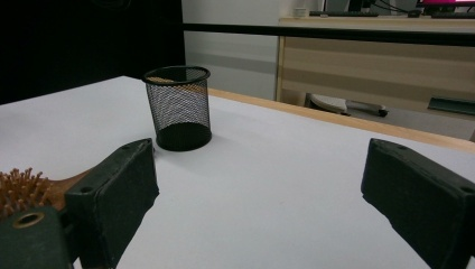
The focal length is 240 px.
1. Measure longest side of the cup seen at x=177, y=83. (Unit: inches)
About 4.9 in
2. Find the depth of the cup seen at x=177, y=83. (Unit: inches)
About 11.4 in
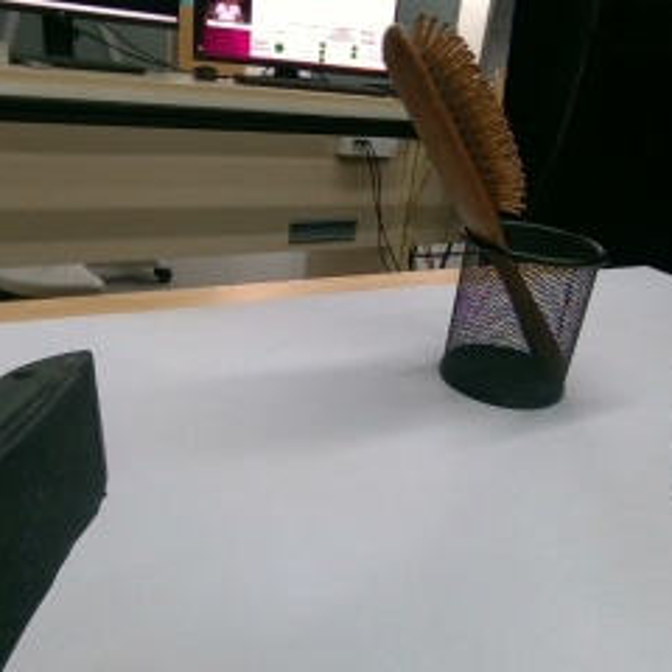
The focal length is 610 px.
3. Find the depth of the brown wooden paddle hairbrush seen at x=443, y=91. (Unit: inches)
About 12.3 in
